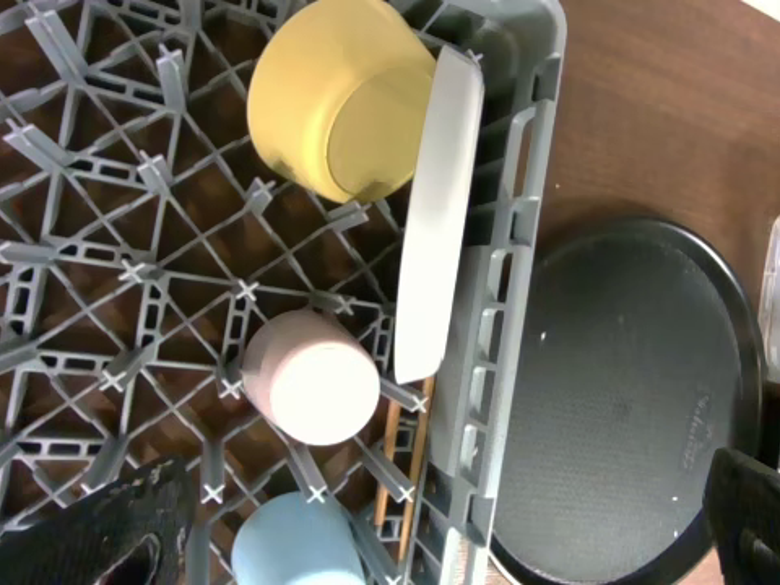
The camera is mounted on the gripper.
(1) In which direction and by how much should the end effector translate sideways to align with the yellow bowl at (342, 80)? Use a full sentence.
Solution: The left/right displacement of the yellow bowl relative to the tool tip is 54 millimeters left.
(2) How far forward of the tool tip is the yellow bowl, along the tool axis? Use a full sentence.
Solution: Projected onto the approach axis, the distance from the fingertips to the yellow bowl comes to 209 millimeters.
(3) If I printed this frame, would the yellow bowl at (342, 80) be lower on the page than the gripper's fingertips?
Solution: No.
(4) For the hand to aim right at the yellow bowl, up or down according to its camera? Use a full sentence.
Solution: For the fingers to point right at the yellow bowl, the wrist-cam view says move up.
